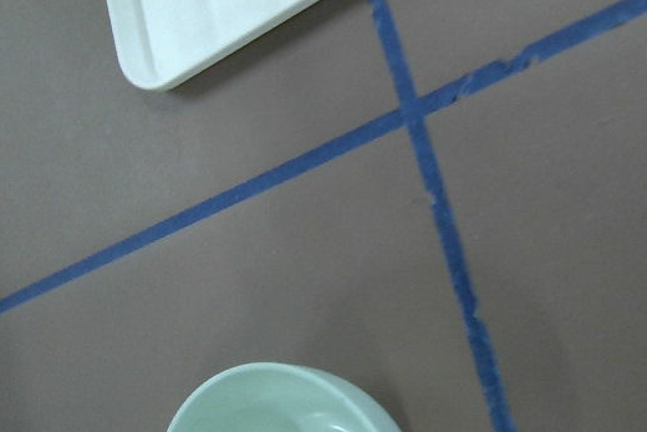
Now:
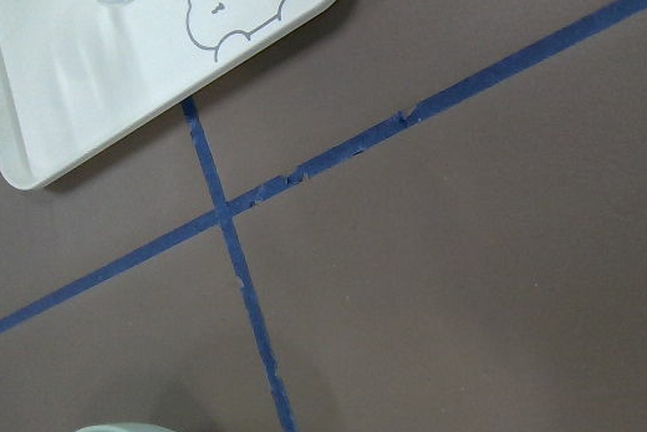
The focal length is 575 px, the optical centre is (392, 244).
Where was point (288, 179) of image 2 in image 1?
[508, 66]
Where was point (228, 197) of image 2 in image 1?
[420, 92]
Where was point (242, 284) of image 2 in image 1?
[433, 201]
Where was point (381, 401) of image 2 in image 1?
[637, 352]
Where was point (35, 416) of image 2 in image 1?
[140, 364]
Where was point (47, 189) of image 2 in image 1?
[175, 93]
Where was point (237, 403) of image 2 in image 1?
[417, 352]
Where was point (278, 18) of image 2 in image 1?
out of view
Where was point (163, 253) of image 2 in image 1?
[324, 164]
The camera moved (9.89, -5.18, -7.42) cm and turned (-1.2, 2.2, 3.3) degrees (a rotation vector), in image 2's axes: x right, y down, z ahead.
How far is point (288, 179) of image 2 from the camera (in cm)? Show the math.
In image 1: (508, 66)
Lens distortion: small
Without the rotation = (508, 66) rotated by (1.2, -2.2, -3.3) degrees = (475, 48)
Disparity in x = 475 - 288 = 187 px
Pixels from centre = 475 - 392 = 83 px
Depth = (focal length * move right - pixels from centre * move ahead) / disparity = (575 * 9.89 - 83 * (-7.42)) / 187 = (5686.75 - (-615.86)) / 187 = 6302.61 / 187 = 33.7 cm
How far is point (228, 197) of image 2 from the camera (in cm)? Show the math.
In image 1: (420, 92)
Lens distortion: small
Without the rotation = (420, 92) rotated by (1.2, -2.2, -3.3) degrees = (389, 78)
Disparity in x = 389 - 228 = 161 px
Pixels from centre = 389 - 392 = -3 px
Depth = (focal length * move right - pixels from centre * move ahead) / disparity = (575 * 9.89 - (-3) * (-7.42)) / 161 = (5686.75 - 22.26) / 161 = 5664.49 / 161 = 35.2 cm
